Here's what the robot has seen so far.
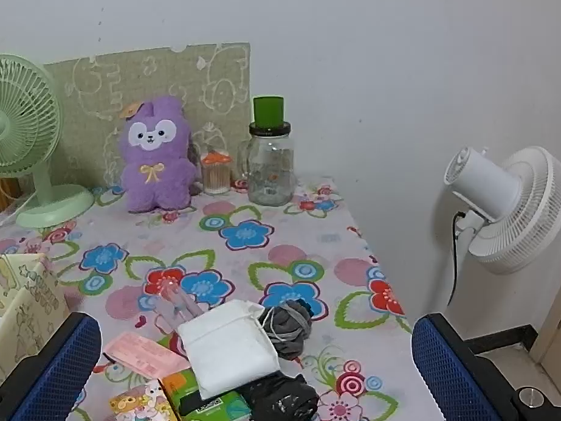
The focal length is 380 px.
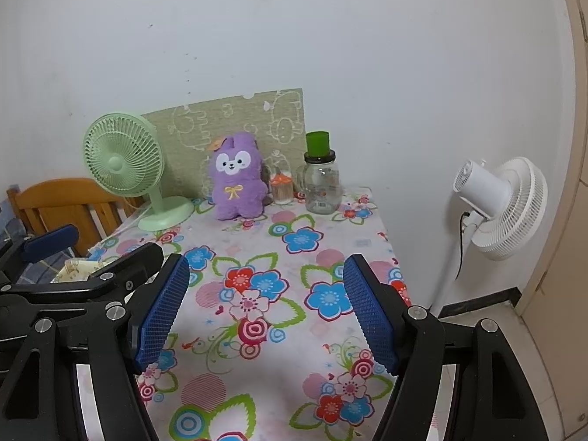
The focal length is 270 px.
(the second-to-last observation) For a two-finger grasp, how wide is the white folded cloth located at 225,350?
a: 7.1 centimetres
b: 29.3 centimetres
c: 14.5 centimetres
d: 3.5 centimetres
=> a
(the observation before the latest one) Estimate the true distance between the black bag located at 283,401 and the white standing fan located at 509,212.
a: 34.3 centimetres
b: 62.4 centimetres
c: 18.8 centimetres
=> b
